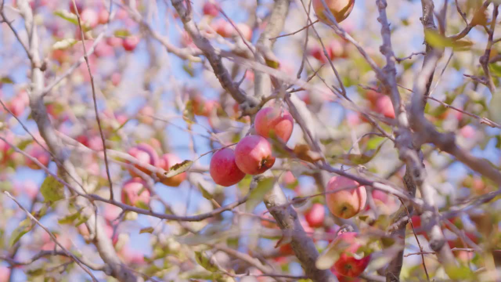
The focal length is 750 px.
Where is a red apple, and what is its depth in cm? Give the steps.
Position in the image: (348, 259)
Endpoints: (347, 232), (352, 276)
Size in the image = sqrt((352 - 347)^2 + (276 - 232)^2) = 44 px
Real size ≈ 7.9 cm
Depth = focal length * real size / size in the image = 750 * 7.9 / 44 = 134.7 cm
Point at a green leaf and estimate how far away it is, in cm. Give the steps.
Position in the image: (330, 254)
Endpoints: (318, 268), (343, 241)
Size in the image = sqrt((343 - 318)^2 + (268 - 241)^2) = 37 px
Real size ≈ 5.2 cm
Depth = focal length * real size / size in the image = 750 * 5.2 / 37 = 105.4 cm
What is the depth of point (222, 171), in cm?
128.7
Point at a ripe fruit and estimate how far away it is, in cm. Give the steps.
Position in the image: (345, 197)
Endpoints: (330, 179), (358, 212)
Size in the image = sqrt((358 - 330)^2 + (212 - 179)^2) = 43 px
Real size ≈ 7.3 cm
Depth = focal length * real size / size in the image = 750 * 7.3 / 43 = 127.3 cm
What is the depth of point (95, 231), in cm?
148.7
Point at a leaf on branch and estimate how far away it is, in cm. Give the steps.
Position in the image: (259, 192)
Endpoints: (246, 209), (271, 177)
Size in the image = sqrt((271 - 246)^2 + (209 - 177)^2) = 41 px
Real size ≈ 5.8 cm
Depth = focal length * real size / size in the image = 750 * 5.8 / 41 = 106.1 cm
